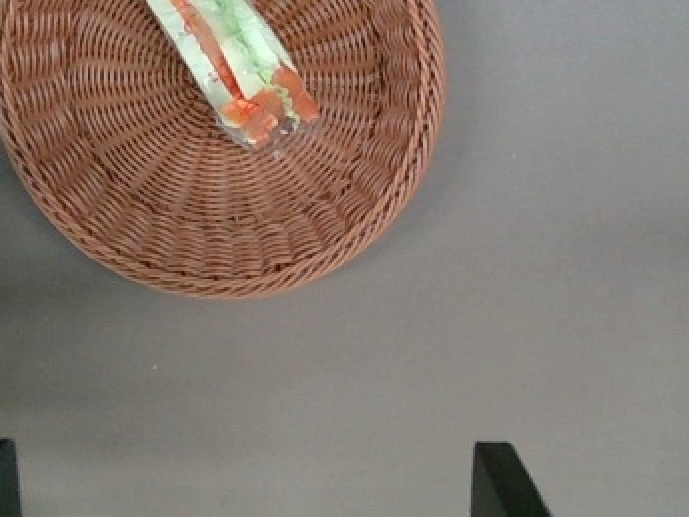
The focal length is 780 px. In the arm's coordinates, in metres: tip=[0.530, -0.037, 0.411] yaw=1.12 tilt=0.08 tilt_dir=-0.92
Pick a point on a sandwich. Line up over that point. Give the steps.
Sandwich: pixel (226, 40)
Spot straight below the gripper: (308, 148)
Offset right in the picture ~ -0.043 m
Offset up in the picture ~ 0.077 m
Picture right, in the arm's axes = (cos(yaw), sin(yaw)) = (cos(1.12), sin(1.12)) = (0.436, 0.900)
Picture up, in the arm's axes = (-sin(yaw), cos(yaw)) = (-0.900, 0.436)
Move = offset right * picture right + offset up * picture up = -0.043 * (0.436, 0.900) + 0.077 * (-0.900, 0.436) = (-0.088, -0.005) m
Goal = tip + move = (0.530, -0.037) + (-0.088, -0.005) = (0.442, -0.042) m
Distance to move = sqrt((-0.088)**2 + (-0.005)**2) = 0.088 m
Lined up before the move (within 0.02 m)? 0.088 >= 0.02, so no
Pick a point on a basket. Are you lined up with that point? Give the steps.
Basket: pixel (76, 146)
Spot straight below the gripper: (308, 148)
Offset right in the picture ~ -0.163 m
Offset up in the picture ~ 0.003 m
Picture right, in the arm's axes = (cos(yaw), sin(yaw)) = (cos(1.12), sin(1.12)) = (0.436, 0.900)
Picture up, in the arm's axes = (-sin(yaw), cos(yaw)) = (-0.900, 0.436)
Move = offset right * picture right + offset up * picture up = -0.163 * (0.436, 0.900) + 0.003 * (-0.900, 0.436) = (-0.074, -0.145) m
Goal = tip + move = (0.530, -0.037) + (-0.074, -0.145) = (0.456, -0.182) m
Distance to move = sqrt((-0.074)**2 + (-0.145)**2) = 0.163 m
Lined up (within 0.02 m)? 0.163 >= 0.02, so no
